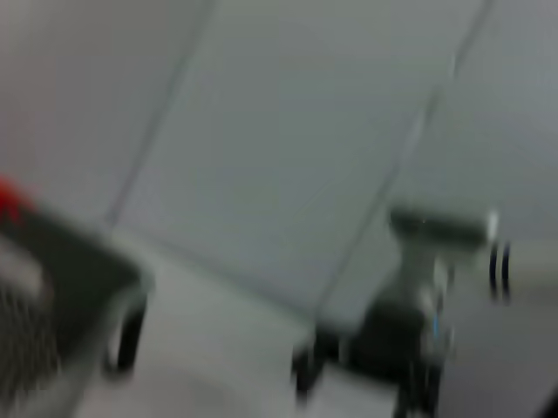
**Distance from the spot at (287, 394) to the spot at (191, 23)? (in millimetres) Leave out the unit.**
542

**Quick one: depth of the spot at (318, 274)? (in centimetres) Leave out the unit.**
89.0

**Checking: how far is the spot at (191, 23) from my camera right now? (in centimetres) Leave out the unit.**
79.6

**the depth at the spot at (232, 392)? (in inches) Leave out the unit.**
22.0

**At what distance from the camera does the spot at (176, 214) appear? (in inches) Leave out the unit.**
34.8

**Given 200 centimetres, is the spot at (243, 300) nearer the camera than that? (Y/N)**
Y

